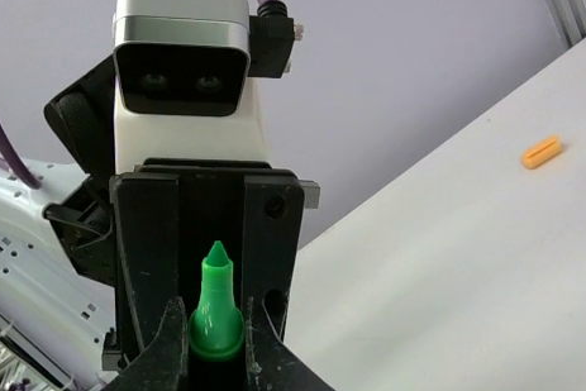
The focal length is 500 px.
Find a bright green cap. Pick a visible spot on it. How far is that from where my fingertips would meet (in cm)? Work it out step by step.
Where the fingertips would meet: at (223, 311), depth ~ 14.9 cm
Bright green cap: at (215, 322), depth ~ 11.2 cm
Forward = object depth - fingertip depth = 11.2 - 14.9 = -3.7 cm
Right of the fingertips ~ -0.1 cm
Down from the fingertips ~ -0.3 cm
Total distance = sqrt(forward**2 + right**2 + down**2) = sqrt((-3.7)**2 + (-0.1)**2 + (-0.3)**2) = 3.7 cm
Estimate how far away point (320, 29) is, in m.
0.732
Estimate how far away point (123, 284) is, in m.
0.179
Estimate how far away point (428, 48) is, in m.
0.766
